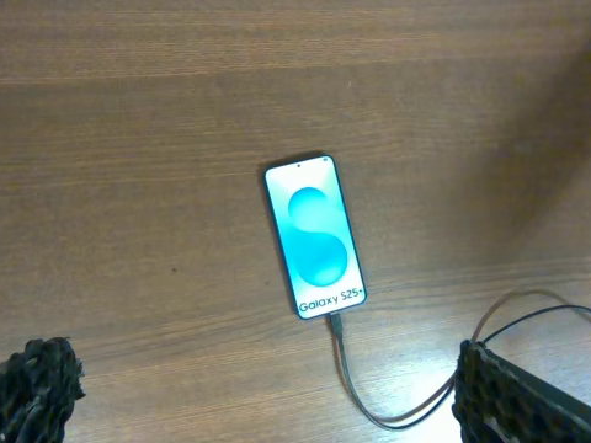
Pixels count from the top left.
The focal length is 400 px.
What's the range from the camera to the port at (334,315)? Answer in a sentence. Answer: The z-distance from the camera to the port at (334,315) is 41.9 cm.
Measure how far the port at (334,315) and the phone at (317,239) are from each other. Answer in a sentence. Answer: The direct distance between the port at (334,315) and the phone at (317,239) works out to 8.2 cm.
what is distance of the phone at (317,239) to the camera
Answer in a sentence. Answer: The depth of the phone at (317,239) is 40.9 cm.
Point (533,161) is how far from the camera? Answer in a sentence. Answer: Point (533,161) sits 47.9 cm from the camera.
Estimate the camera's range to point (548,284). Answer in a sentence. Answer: Point (548,284) appears at a camera distance of 47.9 cm.
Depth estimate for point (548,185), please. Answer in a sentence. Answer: In camera coordinates, point (548,185) has a depth of 48.3 cm.
